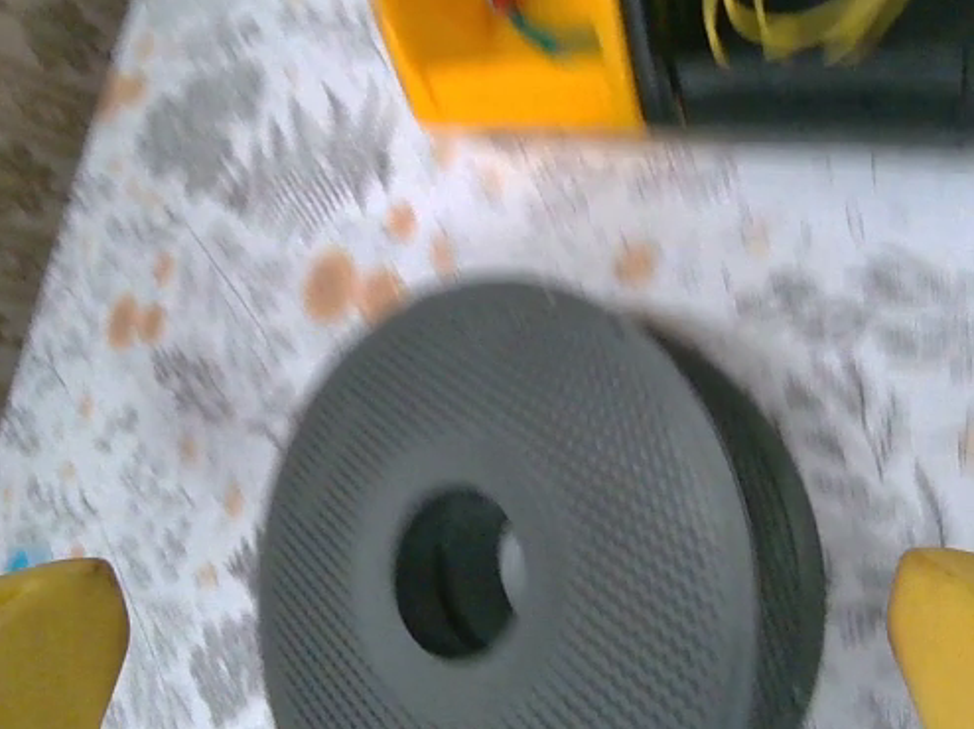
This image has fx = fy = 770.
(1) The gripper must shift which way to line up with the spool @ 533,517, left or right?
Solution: right
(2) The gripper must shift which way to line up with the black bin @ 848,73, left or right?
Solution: right
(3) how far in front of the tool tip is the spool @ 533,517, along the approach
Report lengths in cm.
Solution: 11
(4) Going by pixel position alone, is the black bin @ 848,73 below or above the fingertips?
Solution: above
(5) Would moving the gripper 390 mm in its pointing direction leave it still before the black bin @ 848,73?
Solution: no
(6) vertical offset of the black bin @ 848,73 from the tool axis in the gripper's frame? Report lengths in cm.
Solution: up 4
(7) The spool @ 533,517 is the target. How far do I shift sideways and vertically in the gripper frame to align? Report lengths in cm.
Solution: right 1, then down 9
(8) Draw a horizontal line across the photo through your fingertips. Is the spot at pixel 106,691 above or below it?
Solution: below
